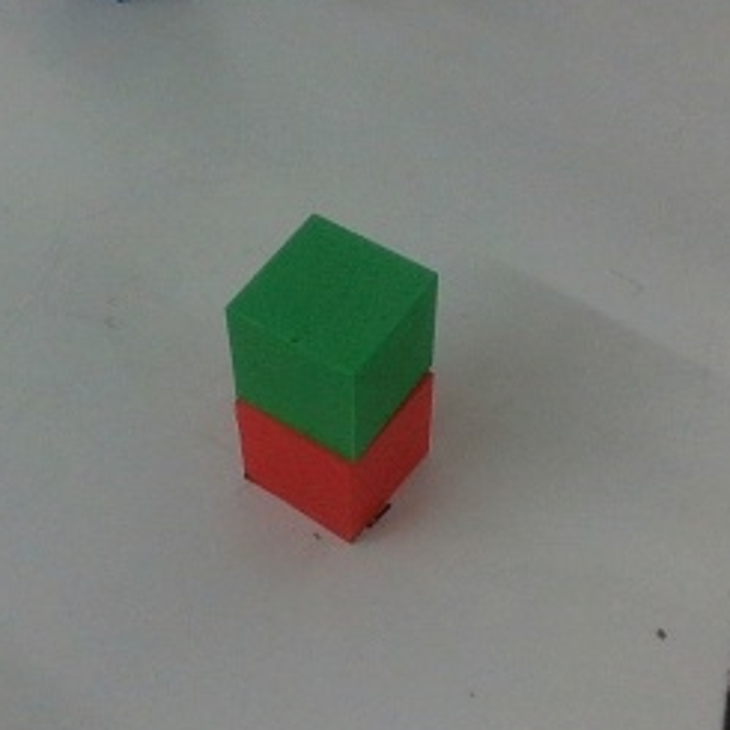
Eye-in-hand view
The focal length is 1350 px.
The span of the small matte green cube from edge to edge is 2.7 inches.
